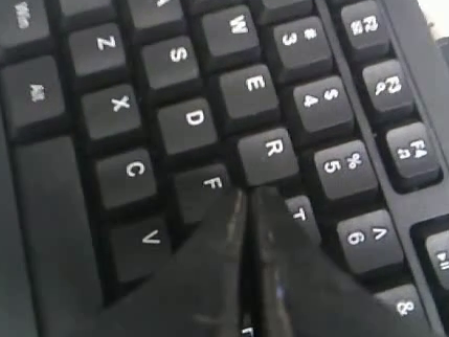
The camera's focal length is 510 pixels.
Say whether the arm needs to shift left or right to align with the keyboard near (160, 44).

left

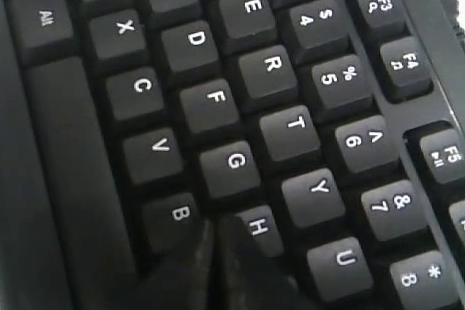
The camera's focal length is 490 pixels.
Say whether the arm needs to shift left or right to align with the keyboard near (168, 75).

left

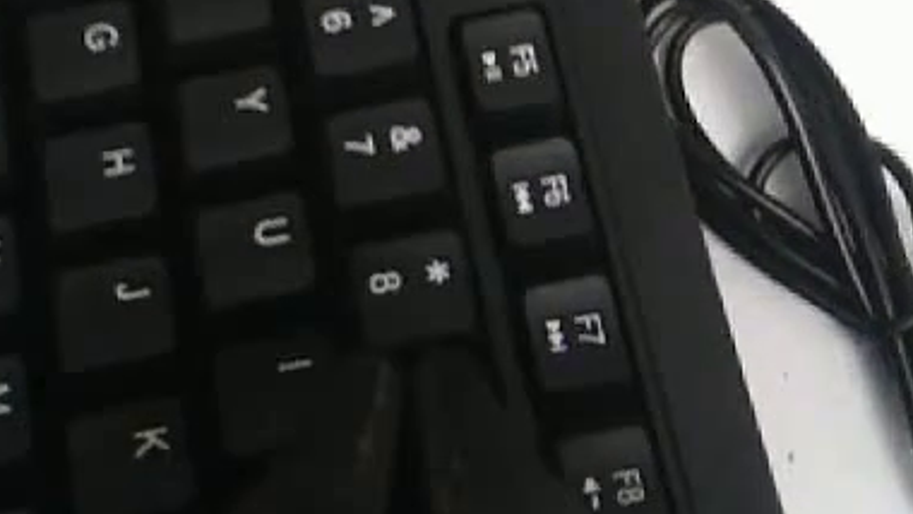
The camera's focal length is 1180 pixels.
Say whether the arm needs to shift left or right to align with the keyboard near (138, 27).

left

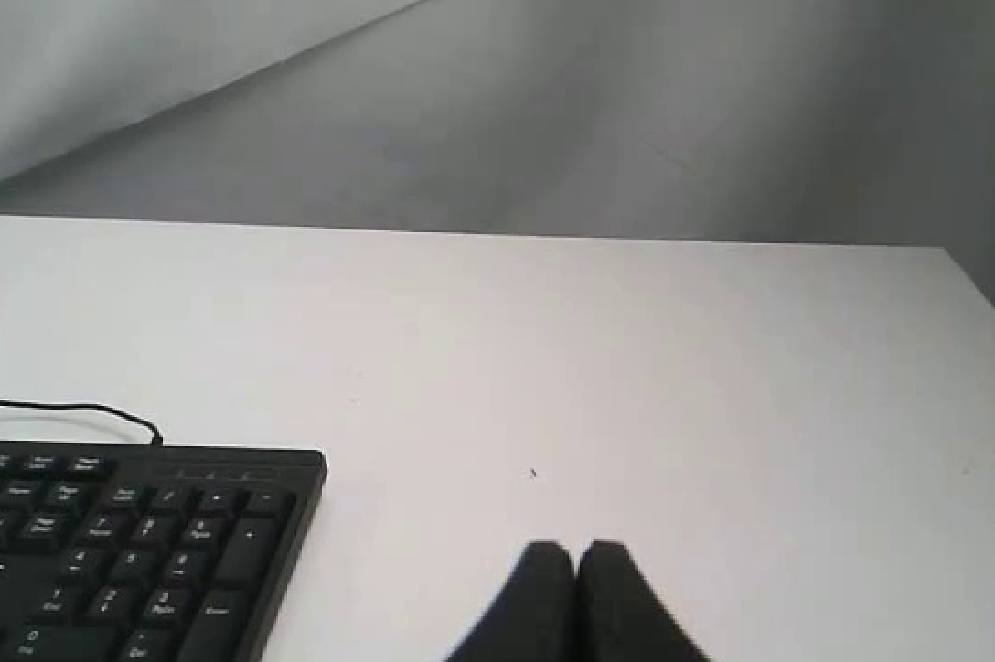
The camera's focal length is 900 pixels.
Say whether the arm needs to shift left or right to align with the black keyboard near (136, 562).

left

